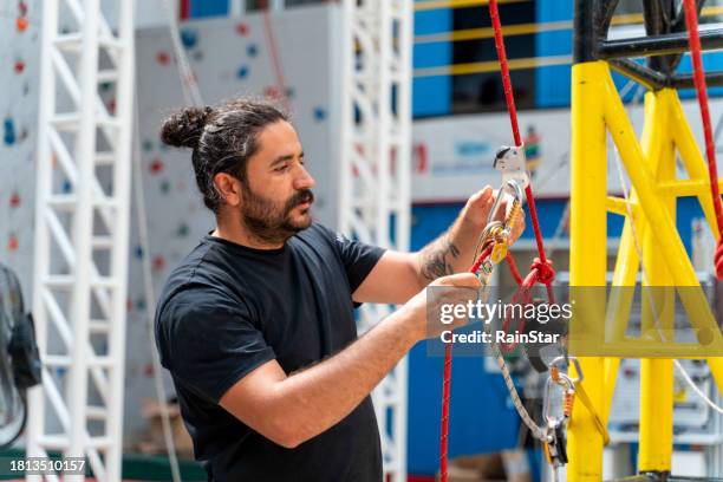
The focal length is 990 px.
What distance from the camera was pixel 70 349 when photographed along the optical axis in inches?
183

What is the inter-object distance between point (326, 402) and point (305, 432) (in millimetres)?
76

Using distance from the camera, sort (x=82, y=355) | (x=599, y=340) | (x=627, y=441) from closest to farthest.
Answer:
(x=599, y=340)
(x=82, y=355)
(x=627, y=441)

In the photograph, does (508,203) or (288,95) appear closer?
(508,203)

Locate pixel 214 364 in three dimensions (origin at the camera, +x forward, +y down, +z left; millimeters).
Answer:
(1938, 241, 287)

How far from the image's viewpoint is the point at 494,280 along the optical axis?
8.16 metres

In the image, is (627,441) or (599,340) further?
(627,441)

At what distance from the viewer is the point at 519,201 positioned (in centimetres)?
193

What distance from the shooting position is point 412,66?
28.7 feet

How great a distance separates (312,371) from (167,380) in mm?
6923

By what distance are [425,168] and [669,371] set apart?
5705 mm

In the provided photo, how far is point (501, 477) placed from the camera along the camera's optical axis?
25.1 feet

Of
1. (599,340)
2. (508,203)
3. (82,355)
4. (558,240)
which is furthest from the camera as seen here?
(558,240)

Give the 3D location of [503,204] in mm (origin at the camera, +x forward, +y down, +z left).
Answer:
(2109, -77, -303)

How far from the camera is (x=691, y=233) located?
5.03 metres

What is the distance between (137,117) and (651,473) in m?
6.86

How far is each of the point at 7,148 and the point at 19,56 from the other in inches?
17.2

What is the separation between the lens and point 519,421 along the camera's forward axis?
26.3ft

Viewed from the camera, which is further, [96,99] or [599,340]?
[96,99]

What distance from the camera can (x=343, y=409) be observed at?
6.14ft

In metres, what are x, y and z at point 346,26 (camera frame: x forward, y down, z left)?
(6.23, -1.35, 0.09)

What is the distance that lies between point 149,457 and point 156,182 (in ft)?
7.94

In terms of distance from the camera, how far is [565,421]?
7.50 ft
